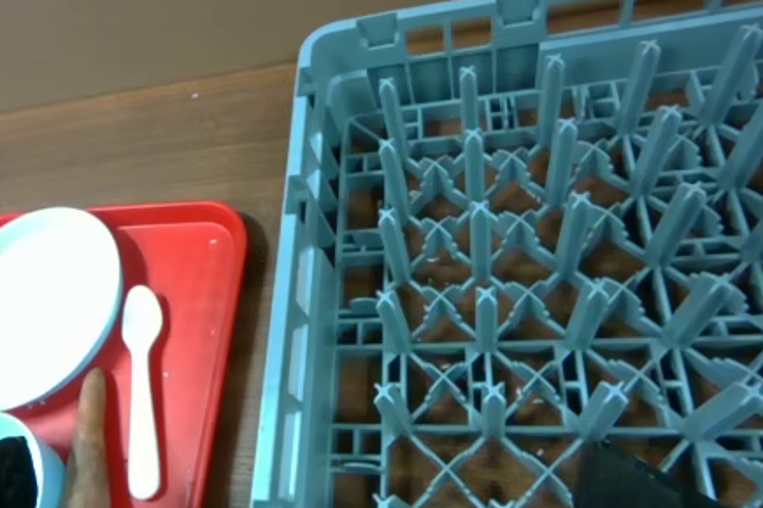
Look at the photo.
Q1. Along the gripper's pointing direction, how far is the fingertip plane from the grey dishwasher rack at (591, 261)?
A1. 268 mm forward.

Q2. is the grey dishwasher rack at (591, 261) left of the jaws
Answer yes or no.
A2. no

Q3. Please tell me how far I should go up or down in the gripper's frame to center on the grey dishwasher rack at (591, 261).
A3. 85 mm down.

